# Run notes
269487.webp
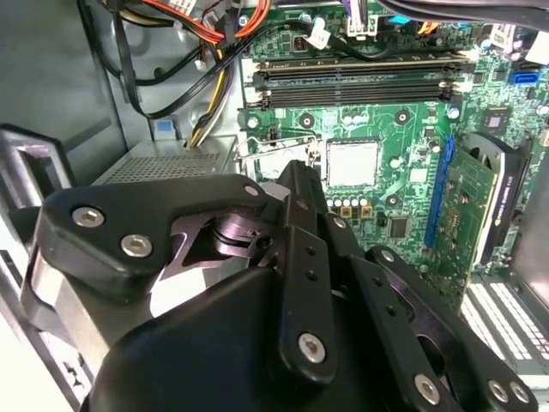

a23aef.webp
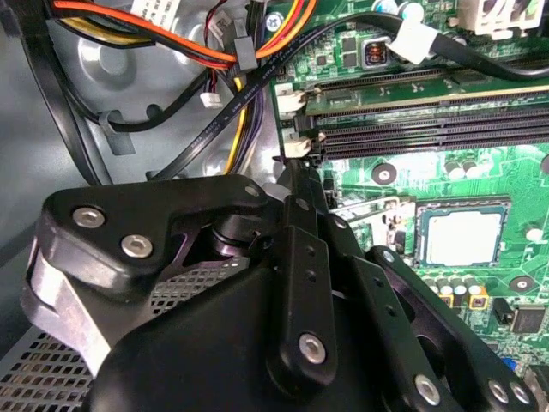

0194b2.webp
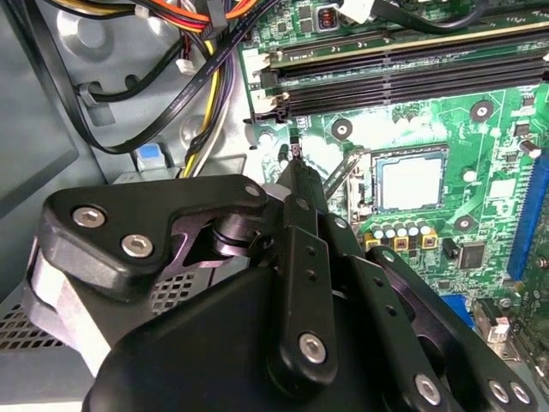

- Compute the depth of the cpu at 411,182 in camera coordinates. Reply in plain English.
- Estimated at 7.9 inches.
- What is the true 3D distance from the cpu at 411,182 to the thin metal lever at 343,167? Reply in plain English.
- Around 1.6 inches, point to point.
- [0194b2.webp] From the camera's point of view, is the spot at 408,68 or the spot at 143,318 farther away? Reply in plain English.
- Farther: the spot at 408,68
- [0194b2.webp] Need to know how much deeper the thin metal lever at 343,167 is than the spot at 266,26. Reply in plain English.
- My estimate is 1.4 inches.
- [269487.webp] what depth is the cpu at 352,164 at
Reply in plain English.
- Roughly 11.2 inches from the viewpoint.
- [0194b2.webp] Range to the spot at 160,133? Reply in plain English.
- I'd estimate 8.2 inches.
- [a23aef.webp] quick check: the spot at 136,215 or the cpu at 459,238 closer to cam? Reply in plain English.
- The spot at 136,215, it seems.
